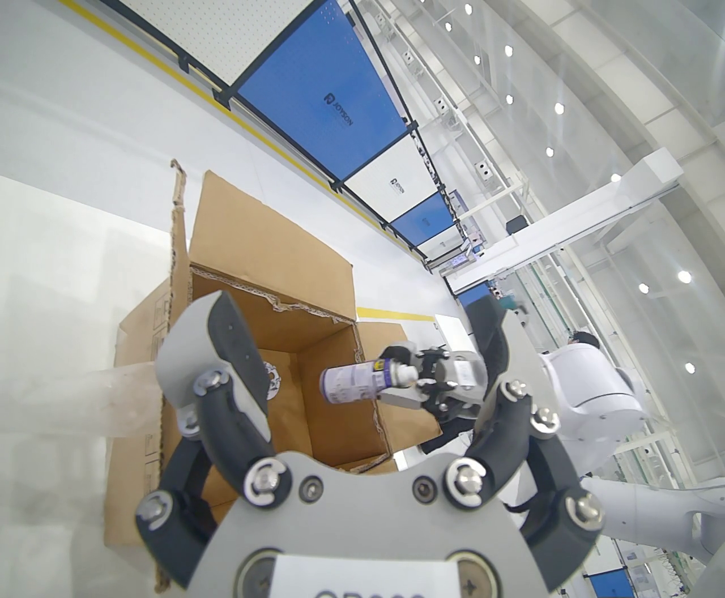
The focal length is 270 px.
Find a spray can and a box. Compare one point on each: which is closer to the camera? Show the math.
Spray can: pixel (358, 380), depth: about 30.2 cm
Box: pixel (290, 285), depth: about 38.3 cm
Depths: 30.2 < 38.3
Answer: spray can
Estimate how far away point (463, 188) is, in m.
6.269
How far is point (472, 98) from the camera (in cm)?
629.7
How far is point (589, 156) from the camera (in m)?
5.554
